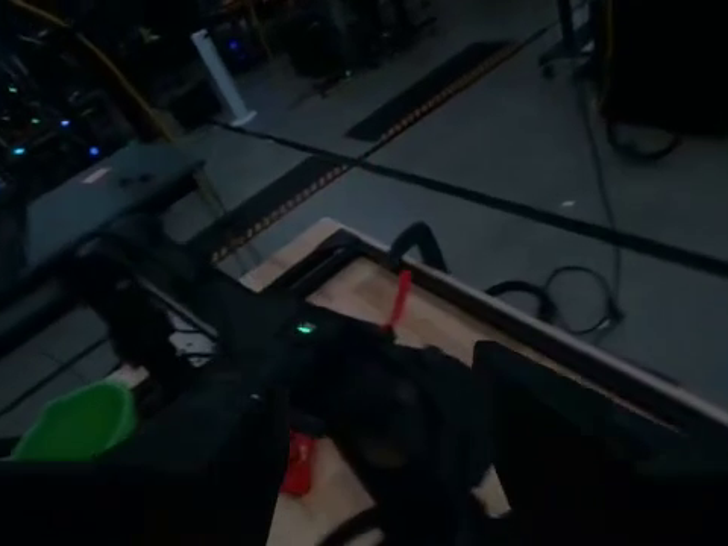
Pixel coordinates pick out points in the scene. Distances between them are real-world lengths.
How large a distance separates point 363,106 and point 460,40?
114.7 centimetres

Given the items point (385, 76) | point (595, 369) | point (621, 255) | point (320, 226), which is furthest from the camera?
point (385, 76)

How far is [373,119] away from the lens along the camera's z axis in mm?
3699

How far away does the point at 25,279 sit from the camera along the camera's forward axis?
3.705 ft

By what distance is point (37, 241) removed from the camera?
1167 millimetres

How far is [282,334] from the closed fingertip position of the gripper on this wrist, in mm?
223

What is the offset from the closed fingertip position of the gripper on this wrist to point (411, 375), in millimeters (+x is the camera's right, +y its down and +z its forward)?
(19, 34, 147)

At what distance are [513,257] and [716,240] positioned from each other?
672mm

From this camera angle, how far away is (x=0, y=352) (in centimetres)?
104.0

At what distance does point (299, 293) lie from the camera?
2.726 feet

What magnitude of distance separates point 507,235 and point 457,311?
1551 millimetres

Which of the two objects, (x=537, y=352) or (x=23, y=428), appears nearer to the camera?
(x=537, y=352)

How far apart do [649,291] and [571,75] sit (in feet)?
6.355

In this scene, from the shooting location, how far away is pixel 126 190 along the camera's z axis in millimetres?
1200

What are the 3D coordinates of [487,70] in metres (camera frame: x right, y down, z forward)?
(0.894, -1.474, 3.613)

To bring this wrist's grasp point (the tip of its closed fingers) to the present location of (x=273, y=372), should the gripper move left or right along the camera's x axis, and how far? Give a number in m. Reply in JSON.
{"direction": "left", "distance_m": 0.022}

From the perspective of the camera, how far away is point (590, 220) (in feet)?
6.599

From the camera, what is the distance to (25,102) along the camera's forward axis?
380.9cm

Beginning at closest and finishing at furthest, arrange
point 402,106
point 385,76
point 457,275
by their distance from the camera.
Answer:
point 457,275 < point 402,106 < point 385,76

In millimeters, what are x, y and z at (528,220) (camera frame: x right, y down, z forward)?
(708, -226, 2156)

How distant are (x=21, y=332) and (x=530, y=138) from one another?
2.462 m

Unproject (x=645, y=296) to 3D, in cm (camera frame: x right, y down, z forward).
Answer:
(92.3, 7.7, 164.8)

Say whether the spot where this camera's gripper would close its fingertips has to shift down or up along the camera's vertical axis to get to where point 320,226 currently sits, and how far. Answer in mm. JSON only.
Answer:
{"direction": "up", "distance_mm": 111}

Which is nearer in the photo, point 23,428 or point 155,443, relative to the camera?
point 155,443

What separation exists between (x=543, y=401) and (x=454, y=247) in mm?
2165

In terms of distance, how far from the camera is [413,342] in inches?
26.21

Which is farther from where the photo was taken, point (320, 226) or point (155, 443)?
point (320, 226)
